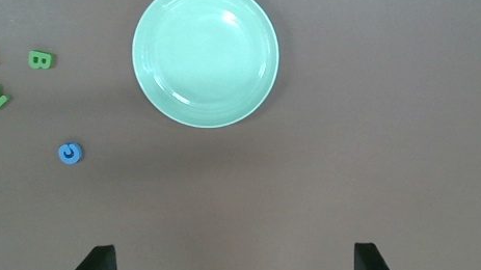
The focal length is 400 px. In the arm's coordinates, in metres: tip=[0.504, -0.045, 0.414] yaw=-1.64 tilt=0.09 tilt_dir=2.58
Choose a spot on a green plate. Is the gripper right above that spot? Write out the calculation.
Green plate: at (205, 54)
Going straight down, the gripper lands at: (263, 91)
Gap right in the picture ≈ -0.082 m
Gap up in the picture ≈ 0.050 m
Picture right, in the arm's axes = (cos(yaw), sin(yaw)) = (cos(-1.64), sin(-1.64)) = (-0.069, -0.998)
Picture up, in the arm's axes = (-sin(yaw), cos(yaw)) = (0.998, -0.069)
Move = gap right × picture right + gap up × picture up = -0.082 × (-0.069, -0.998) + 0.050 × (0.998, -0.069) = (0.056, 0.078) m
Goal = tip + move = (0.504, -0.045) + (0.056, 0.078) = (0.560, 0.033) m
Distance to move = √(0.056² + 0.078²) = 0.096 m
Lined up (within 0.02 m)? 0.096 ≥ 0.02, so no
